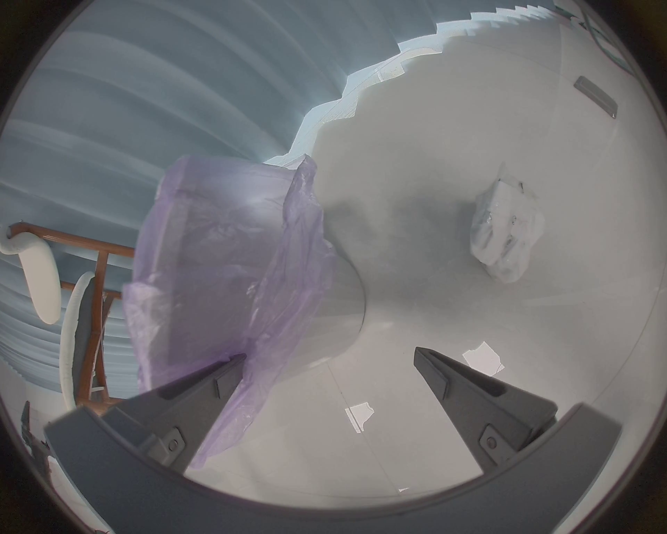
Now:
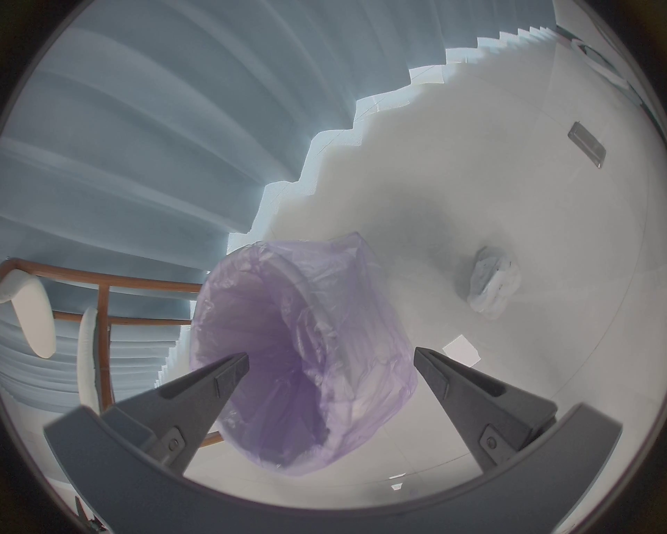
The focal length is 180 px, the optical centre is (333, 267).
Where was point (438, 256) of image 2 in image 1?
[432, 205]
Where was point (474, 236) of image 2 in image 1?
[476, 180]
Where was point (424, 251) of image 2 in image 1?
[414, 202]
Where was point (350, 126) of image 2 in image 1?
[340, 97]
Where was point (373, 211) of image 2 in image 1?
[358, 169]
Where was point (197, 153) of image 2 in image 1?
[193, 131]
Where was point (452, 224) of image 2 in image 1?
[447, 170]
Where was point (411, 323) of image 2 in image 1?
[398, 291]
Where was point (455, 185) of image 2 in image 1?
[449, 132]
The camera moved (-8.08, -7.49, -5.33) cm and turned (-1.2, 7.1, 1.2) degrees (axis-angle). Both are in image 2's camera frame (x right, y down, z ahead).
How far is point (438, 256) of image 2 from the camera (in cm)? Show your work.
Same point in image 1: (432, 205)
Lens distortion: too large to triangulate
Depth ≈ 29.7 cm
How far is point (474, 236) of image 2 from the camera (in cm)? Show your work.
Same point in image 1: (476, 180)
Lens distortion: too large to triangulate
Depth ≈ 27.0 cm
